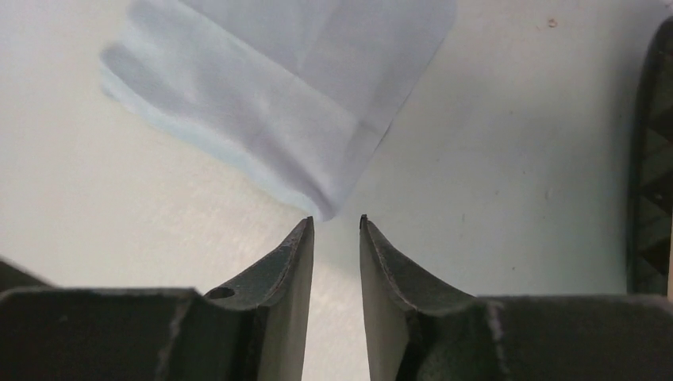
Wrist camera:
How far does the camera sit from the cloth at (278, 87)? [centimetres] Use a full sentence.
From the viewpoint of this photo, the cloth at (278, 87) is 17.4 cm away.
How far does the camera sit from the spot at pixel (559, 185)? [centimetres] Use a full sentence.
From the viewpoint of this photo, the spot at pixel (559, 185) is 17.8 cm away.
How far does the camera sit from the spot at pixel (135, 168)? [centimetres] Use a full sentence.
From the viewpoint of this photo, the spot at pixel (135, 168) is 18.1 cm away.
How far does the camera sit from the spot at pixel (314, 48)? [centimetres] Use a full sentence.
From the viewpoint of this photo, the spot at pixel (314, 48) is 17.2 cm away.
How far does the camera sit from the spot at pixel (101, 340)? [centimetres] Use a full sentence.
From the viewpoint of this photo, the spot at pixel (101, 340) is 3.0 cm away.
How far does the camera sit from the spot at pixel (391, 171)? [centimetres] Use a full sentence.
From the viewpoint of this photo, the spot at pixel (391, 171) is 17.9 cm away.
